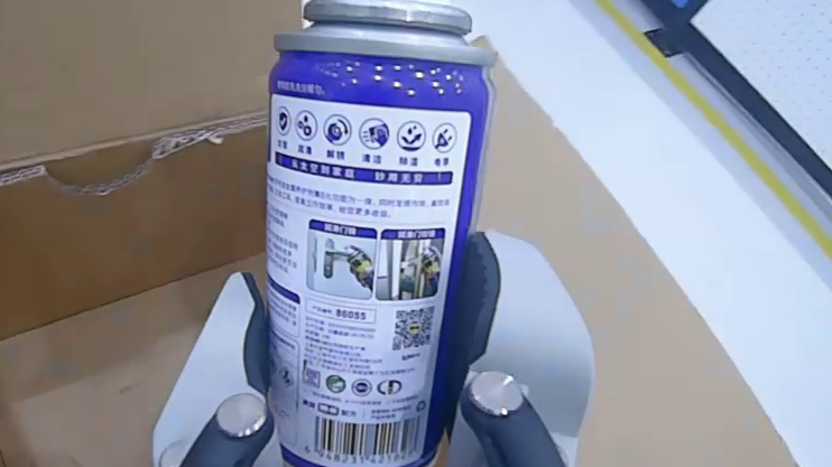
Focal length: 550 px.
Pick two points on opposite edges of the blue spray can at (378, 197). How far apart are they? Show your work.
True size ≈ 3.9 cm
Edges: (268, 194), (478, 200)
Size in the image = sqrt((478 - 268)^2 + (200 - 194)^2) = 210 px
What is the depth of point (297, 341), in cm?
10.7
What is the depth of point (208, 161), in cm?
28.7
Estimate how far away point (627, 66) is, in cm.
188.9
